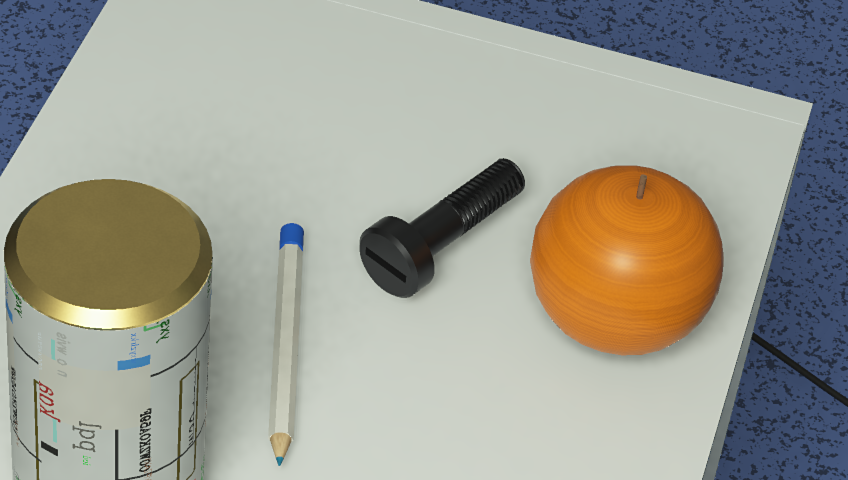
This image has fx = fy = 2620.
Q1. Quick one: depth of the bolt at column 418, row 240?
A1. about 0.976 meters

Q2. Quick one: depth of the can at column 108, row 334?
A2. about 0.814 meters

Q3. Quick one: depth of the spot at column 824, row 383?
A3. about 1.409 meters

Q4. Quick one: depth of the pencil at column 286, row 340?
A4. about 0.962 meters

Q5. Quick one: depth of the spot at column 761, row 404?
A5. about 1.400 meters

Q6. Quick one: depth of the spot at column 722, row 443?
A6. about 1.226 meters

Q7. how far away is the spot at column 312, row 105 from the camera in this shot
A7. about 1.064 meters

